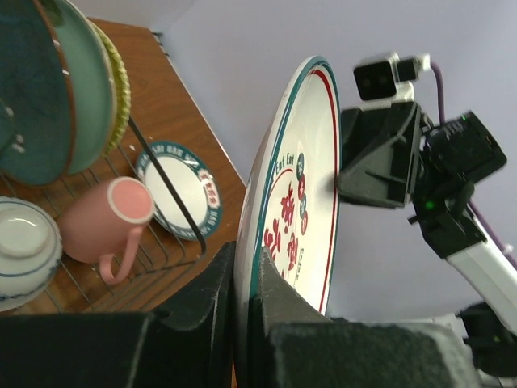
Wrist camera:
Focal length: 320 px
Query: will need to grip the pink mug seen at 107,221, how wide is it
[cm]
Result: 8.5cm wide.
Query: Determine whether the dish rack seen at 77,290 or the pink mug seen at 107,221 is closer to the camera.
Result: the pink mug
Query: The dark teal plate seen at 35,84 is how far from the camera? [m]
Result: Estimated at 0.297m.
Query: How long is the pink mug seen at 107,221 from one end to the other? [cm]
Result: It comes to about 11.9cm.
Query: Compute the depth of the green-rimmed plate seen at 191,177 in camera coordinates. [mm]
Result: About 639mm.
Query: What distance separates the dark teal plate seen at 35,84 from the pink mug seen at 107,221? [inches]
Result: It's about 5.8in.
